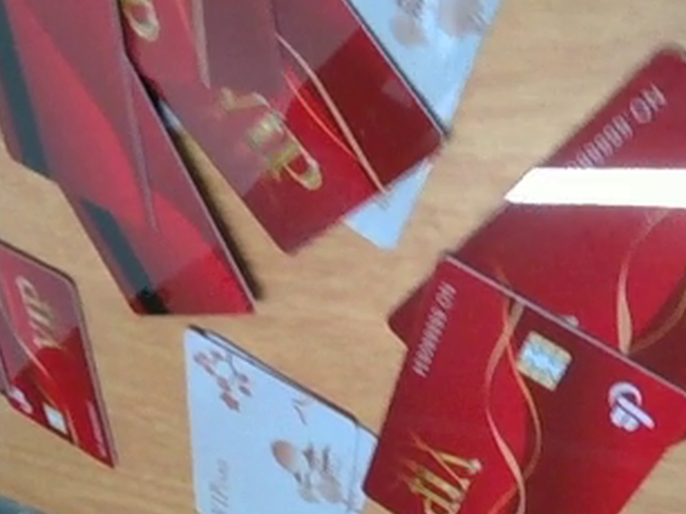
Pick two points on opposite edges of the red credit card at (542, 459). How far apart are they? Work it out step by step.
Actual size ≈ 5.3 cm
Opposite edges: (400, 373), (620, 506)
Apparent size = √((620 − 400)² + (506 − 373)²) = 257 px
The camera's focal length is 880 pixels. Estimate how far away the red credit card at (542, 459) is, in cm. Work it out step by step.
Distance from the camera = focal length × actual size ÷ apparent size = 880 × 5.3 ÷ 257 = 18.1 cm
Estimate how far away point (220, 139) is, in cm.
18.0
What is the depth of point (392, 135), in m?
0.155
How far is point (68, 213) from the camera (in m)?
0.231
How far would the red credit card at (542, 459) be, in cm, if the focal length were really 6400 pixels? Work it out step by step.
Distance from the camera = focal length × actual size ÷ apparent size = 6400 × 5.3 ÷ 257 = 132.0 cm
